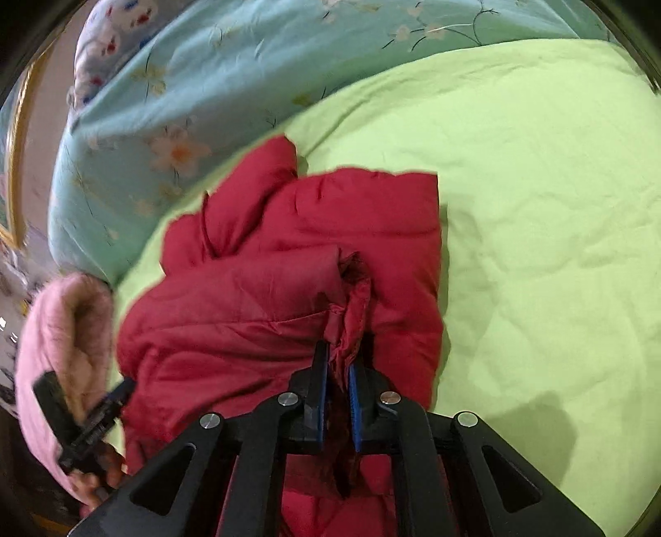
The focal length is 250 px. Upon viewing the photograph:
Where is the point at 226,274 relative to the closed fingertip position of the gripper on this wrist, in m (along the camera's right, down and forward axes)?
(-0.061, -0.041, 0.003)

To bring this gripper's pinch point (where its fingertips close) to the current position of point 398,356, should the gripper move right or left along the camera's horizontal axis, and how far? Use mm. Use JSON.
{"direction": "right", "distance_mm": 26}

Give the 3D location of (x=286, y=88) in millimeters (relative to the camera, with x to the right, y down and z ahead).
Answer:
(-59, -233, 238)

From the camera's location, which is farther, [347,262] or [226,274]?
[226,274]

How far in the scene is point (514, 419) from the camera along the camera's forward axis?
3.44 inches

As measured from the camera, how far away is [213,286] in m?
0.134

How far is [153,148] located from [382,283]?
38.0 cm

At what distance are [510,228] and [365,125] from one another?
0.191 metres

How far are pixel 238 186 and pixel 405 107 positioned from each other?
0.625 feet

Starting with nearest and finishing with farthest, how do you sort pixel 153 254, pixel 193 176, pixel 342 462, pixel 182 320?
pixel 342 462, pixel 182 320, pixel 193 176, pixel 153 254

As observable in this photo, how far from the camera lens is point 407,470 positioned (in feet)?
0.153

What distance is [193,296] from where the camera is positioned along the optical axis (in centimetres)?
14.0

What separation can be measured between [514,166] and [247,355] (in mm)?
205

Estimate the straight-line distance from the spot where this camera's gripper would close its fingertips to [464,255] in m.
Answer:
0.092

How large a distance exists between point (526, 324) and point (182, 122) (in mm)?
404

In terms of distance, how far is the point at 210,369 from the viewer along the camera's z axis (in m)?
0.125

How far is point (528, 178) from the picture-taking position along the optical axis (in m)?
0.124

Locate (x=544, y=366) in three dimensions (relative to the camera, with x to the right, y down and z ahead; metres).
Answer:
(0.102, 0.041, 0.088)

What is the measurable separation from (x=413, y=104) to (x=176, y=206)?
1.294 ft

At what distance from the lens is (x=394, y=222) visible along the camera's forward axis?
0.405 ft

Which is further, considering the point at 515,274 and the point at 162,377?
the point at 162,377

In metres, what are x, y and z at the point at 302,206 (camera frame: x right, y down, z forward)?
(-0.026, -0.059, 0.192)

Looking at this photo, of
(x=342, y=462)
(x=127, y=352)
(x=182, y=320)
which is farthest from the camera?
(x=127, y=352)

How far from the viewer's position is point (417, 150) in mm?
185

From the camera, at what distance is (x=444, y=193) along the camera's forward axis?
0.159 m

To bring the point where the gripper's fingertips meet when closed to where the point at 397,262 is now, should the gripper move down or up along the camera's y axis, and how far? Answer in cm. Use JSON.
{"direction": "up", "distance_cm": 4.5}

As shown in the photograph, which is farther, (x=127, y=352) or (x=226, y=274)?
(x=127, y=352)
